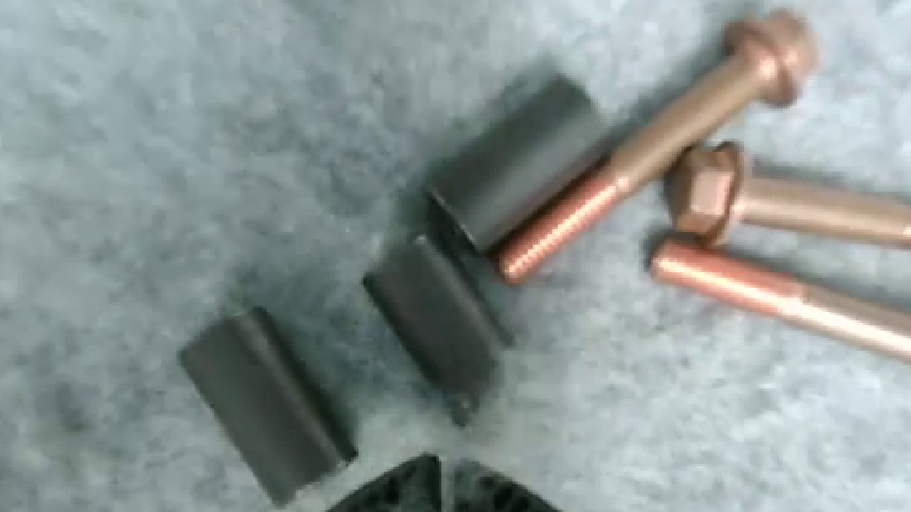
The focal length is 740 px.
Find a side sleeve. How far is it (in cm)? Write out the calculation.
Position in the image: (265, 403)
Edges: (215, 322), (319, 478)
Span in the image = sqrt((319 - 215)**2 + (478 - 322)**2) = 187 px
Physical span ~ 3.4 cm
Depth = focal length * physical span / span in the image = 740 * 3.4 / 187 = 13.5 cm
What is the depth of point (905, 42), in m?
0.164
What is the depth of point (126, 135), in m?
0.147
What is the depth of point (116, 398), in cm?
14.4
